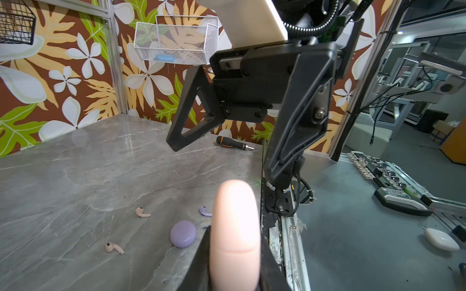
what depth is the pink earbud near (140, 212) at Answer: Roughly 355 mm.
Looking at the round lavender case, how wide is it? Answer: Approximately 50 mm.
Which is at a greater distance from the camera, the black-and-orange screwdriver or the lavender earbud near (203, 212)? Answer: The black-and-orange screwdriver is the more distant one.
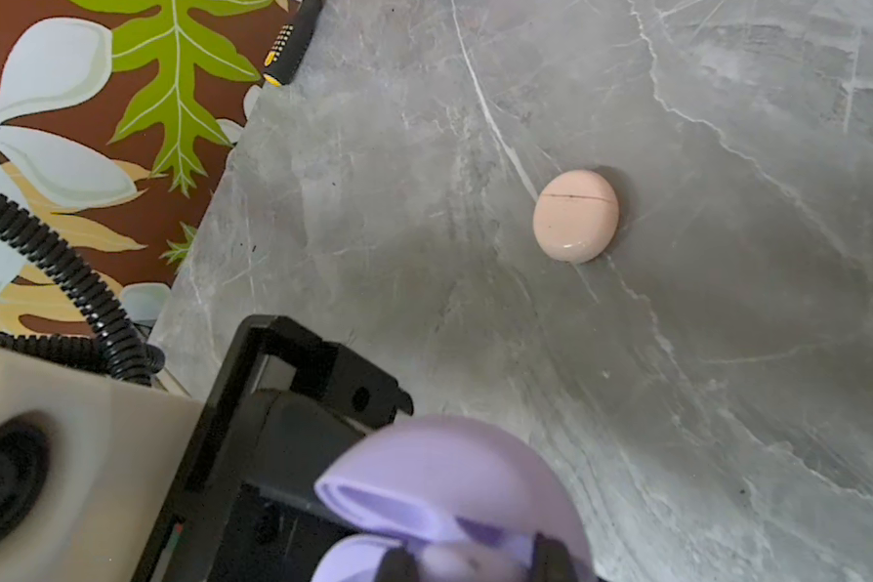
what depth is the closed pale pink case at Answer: Roughly 354 mm.
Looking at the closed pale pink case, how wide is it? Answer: Approximately 47 mm.
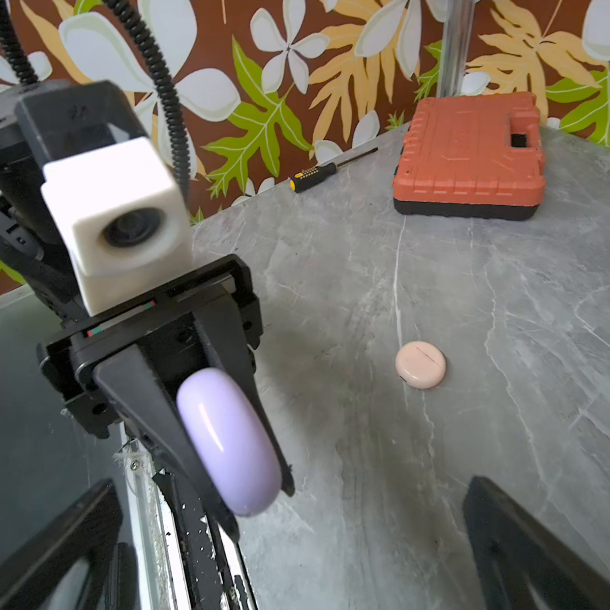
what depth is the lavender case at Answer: Roughly 111 mm.
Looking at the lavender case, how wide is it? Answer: Approximately 23 mm.
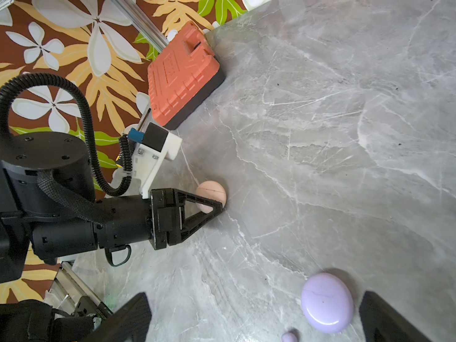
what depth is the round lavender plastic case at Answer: Roughly 198 mm.
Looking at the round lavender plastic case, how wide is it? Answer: Approximately 48 mm.
